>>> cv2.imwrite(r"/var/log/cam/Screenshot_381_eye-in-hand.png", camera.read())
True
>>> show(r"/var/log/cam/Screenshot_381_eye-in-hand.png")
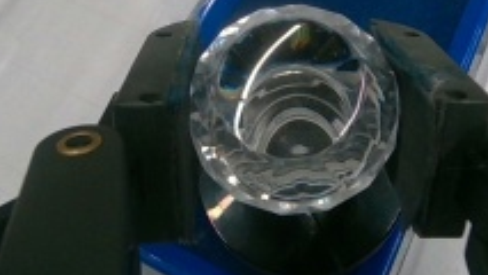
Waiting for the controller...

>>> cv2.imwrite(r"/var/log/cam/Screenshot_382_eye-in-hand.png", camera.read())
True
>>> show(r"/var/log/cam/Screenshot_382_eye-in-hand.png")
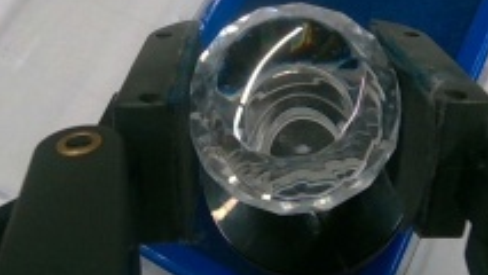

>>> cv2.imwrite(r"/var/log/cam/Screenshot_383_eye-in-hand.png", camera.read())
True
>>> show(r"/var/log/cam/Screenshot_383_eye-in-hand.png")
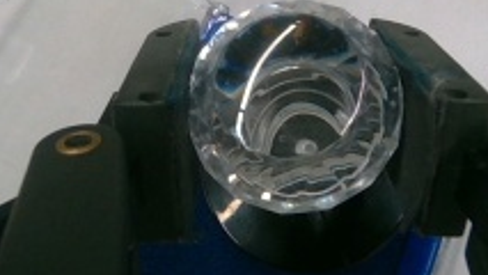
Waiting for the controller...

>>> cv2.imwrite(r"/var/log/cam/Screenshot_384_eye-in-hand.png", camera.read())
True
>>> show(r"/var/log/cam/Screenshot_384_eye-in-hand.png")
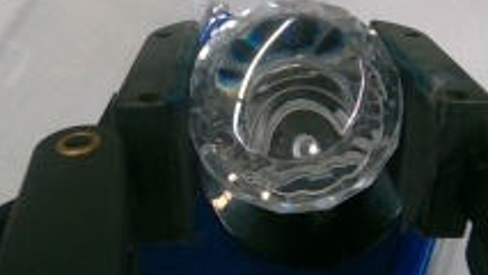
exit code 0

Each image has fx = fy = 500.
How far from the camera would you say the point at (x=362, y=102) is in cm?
about 9.7 centimeters

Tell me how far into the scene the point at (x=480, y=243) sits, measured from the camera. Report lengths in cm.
about 8.0 centimeters

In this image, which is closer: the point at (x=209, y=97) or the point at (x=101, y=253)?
the point at (x=101, y=253)

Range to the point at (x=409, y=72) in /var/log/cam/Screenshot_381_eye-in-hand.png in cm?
about 9.2 centimeters

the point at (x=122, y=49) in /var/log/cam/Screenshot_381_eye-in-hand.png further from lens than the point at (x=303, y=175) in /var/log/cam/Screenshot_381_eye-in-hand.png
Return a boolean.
true

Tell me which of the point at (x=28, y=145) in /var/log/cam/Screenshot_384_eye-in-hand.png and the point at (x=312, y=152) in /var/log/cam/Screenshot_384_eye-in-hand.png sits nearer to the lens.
the point at (x=312, y=152) in /var/log/cam/Screenshot_384_eye-in-hand.png

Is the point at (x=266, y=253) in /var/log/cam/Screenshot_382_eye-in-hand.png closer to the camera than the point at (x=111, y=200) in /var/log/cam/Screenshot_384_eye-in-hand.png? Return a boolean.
false

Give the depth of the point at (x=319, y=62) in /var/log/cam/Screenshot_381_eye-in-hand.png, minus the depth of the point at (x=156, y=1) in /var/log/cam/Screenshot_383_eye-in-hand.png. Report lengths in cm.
-7.2 centimeters

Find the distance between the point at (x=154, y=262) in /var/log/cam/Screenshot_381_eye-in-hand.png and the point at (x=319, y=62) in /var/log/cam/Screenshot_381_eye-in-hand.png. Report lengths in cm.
about 7.0 centimeters

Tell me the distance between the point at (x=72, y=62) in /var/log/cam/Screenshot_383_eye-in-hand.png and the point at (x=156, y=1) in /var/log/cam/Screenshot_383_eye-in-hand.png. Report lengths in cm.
about 3.6 centimeters

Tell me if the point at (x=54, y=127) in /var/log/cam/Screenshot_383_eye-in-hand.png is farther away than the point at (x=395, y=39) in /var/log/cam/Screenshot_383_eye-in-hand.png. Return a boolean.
true

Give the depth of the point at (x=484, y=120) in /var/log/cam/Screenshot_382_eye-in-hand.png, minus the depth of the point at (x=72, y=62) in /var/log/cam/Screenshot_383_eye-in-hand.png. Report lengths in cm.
-9.0 centimeters

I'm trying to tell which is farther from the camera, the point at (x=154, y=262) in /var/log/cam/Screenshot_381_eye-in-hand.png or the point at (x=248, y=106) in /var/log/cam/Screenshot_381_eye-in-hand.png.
the point at (x=154, y=262) in /var/log/cam/Screenshot_381_eye-in-hand.png

